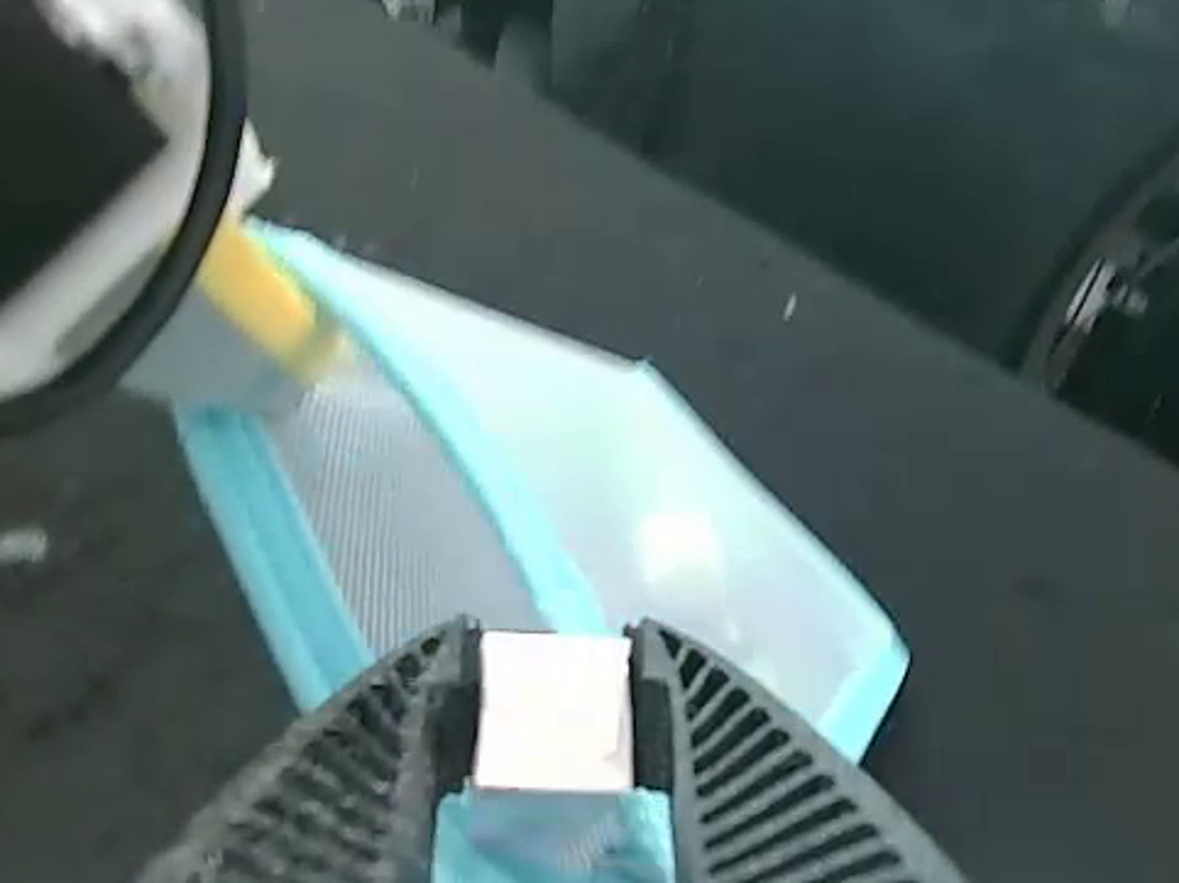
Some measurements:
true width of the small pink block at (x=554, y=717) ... 17 millimeters
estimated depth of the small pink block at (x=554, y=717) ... 124 millimeters
